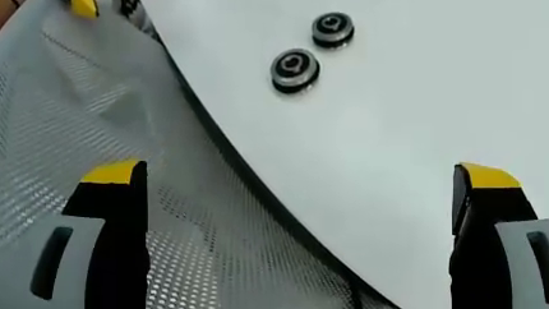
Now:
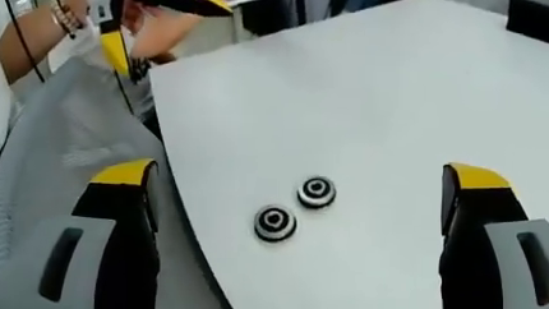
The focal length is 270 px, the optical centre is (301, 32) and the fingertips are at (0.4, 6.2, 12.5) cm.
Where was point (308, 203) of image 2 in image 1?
[325, 42]
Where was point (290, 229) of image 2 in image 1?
[312, 71]
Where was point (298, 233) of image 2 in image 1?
[321, 75]
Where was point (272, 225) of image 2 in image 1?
[291, 70]
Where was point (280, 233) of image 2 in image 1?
[301, 77]
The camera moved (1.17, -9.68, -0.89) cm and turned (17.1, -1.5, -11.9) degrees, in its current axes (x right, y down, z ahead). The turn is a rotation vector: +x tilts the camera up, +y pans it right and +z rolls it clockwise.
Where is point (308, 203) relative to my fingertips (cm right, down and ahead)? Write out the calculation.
Match in image 1: (325, 42)
Lens distortion: too large to triangulate
Depth by eye ≈ 25.3 cm
Right of the camera ≈ 0.8 cm
Down from the camera ≈ 18.8 cm
Offset = (right, down, depth) - fingertips = (0.8, 18.8, 25.3) - (0.4, 6.2, 12.5) = (0.4, 12.6, 12.8) cm
Between the fingers? no
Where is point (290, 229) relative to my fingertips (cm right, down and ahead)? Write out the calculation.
Match in image 1: (312, 71)
Lens distortion: too large to triangulate
Depth by eye ≈ 21.8 cm
Right of the camera ≈ -1.1 cm
Down from the camera ≈ 19.8 cm
Offset = (right, down, depth) - fingertips = (-1.1, 19.8, 21.8) - (0.4, 6.2, 12.5) = (-1.5, 13.6, 9.3) cm
Between the fingers? no
